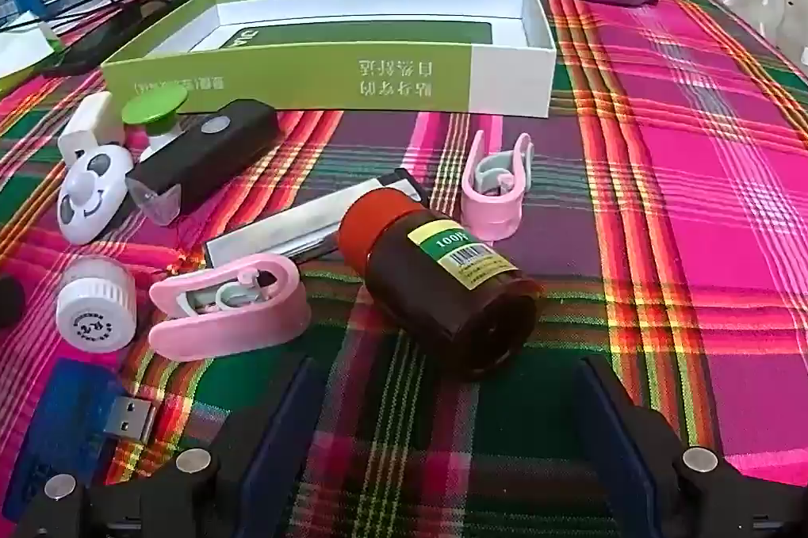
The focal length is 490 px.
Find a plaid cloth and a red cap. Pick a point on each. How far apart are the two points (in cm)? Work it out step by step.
Plaid cloth: pixel (716, 235), depth ≈ 16.5 cm
Red cap: pixel (381, 207), depth ≈ 13.4 cm
Offset in the image plane ≈ 12.1 cm
Depth offset = 16.5 − 13.4 = 3.1 cm
Total distance = √(offset in the image plane² + depth offset²) = √(12.1² + 3.1²) = 12.5 cm
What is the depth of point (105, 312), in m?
0.115
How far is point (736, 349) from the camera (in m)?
0.128
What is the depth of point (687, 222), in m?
0.170
